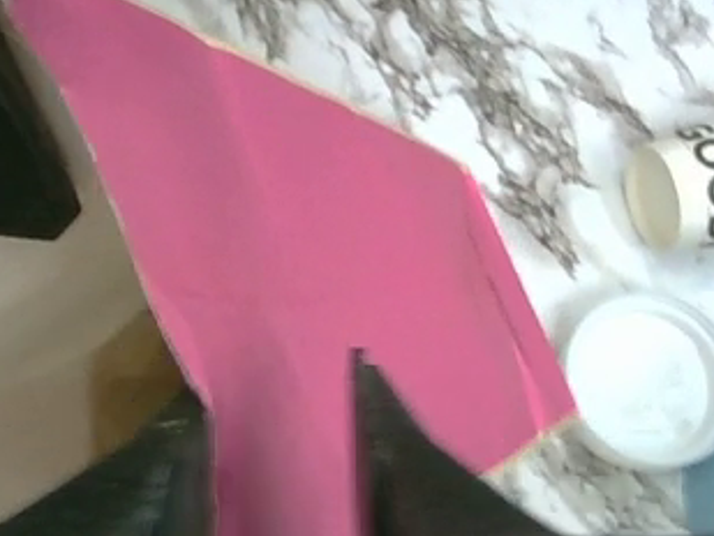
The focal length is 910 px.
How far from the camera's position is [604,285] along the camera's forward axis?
1.704 feet

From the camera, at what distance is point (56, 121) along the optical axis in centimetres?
16.7

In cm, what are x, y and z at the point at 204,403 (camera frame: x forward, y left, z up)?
(12.3, 2.1, -1.8)

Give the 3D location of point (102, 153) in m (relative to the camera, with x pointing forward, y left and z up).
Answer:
(0.161, 0.046, 0.021)

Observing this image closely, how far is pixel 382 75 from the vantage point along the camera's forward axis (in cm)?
52.3

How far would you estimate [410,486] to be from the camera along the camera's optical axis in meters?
0.091

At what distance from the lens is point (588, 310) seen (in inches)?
19.29

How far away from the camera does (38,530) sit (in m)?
0.079

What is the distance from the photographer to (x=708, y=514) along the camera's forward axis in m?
0.478

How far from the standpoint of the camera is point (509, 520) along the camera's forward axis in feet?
0.270

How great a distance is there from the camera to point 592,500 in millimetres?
486
